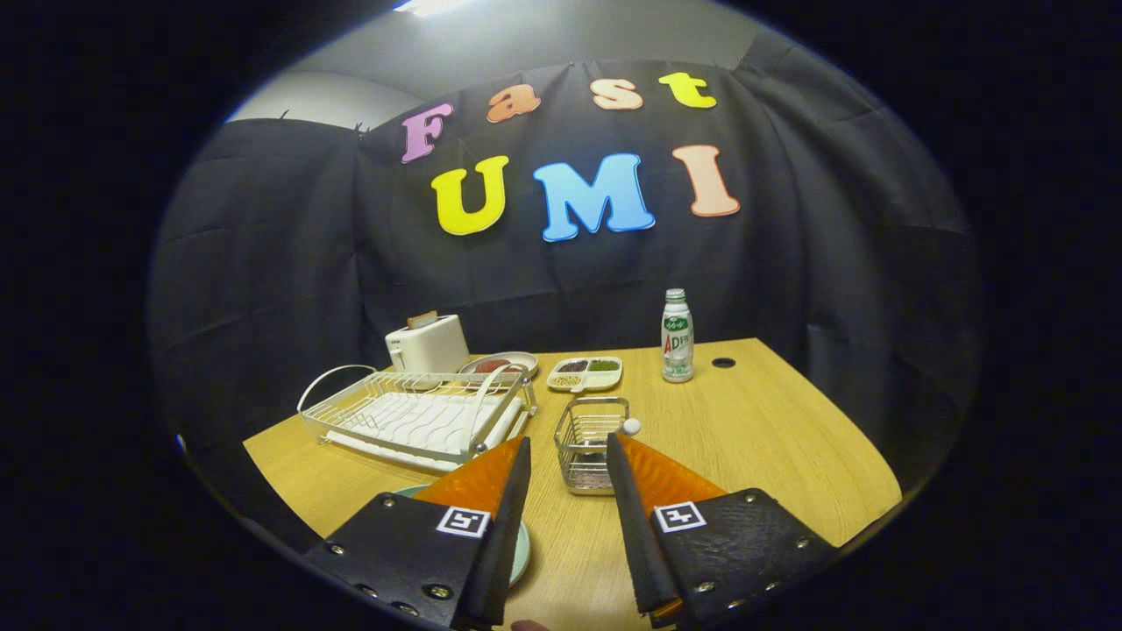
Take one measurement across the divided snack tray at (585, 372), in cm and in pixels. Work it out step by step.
True size ≈ 16.0 cm
Edge pixels: (547, 377), (622, 373)
Size in pixels = sqrt((622 - 547)^2 + (377 - 373)^2) = 75 px
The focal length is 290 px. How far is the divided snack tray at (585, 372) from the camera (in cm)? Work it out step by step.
Distance from the camera = focal length * true size / size in pixels = 290 * 16.0 / 75 = 61.9 cm
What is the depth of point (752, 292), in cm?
75.5
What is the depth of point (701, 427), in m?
0.358
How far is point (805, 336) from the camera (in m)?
0.671
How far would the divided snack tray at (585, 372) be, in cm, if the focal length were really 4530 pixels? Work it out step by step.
Distance from the camera = focal length * true size / size in pixels = 4530 * 16.0 / 75 = 966.4 cm
